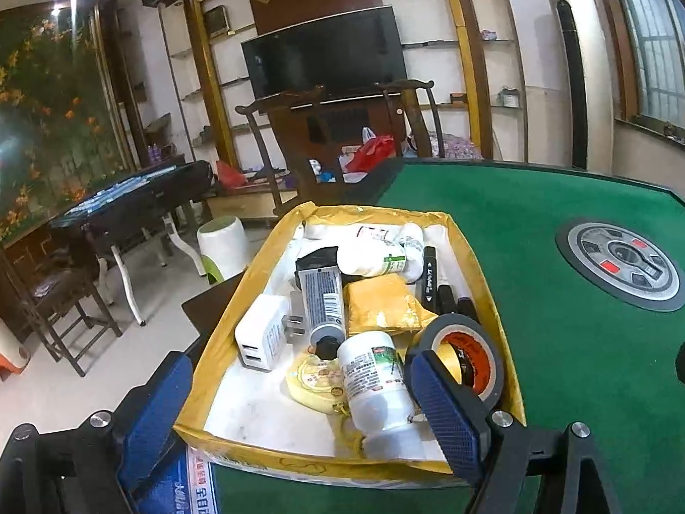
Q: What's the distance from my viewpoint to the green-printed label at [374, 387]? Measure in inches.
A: About 5.4 inches.
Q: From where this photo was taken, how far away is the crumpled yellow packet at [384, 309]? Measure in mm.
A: The crumpled yellow packet at [384, 309] sits about 202 millimeters away.
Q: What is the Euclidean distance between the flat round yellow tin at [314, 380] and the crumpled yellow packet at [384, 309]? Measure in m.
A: About 0.067 meters, straight-line.
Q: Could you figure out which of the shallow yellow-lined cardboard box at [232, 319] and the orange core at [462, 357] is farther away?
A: Probably the shallow yellow-lined cardboard box.
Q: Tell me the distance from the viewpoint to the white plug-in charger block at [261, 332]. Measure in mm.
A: Depth: 189 millimeters.
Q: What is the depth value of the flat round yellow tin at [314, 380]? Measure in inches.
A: The depth is 7.0 inches.
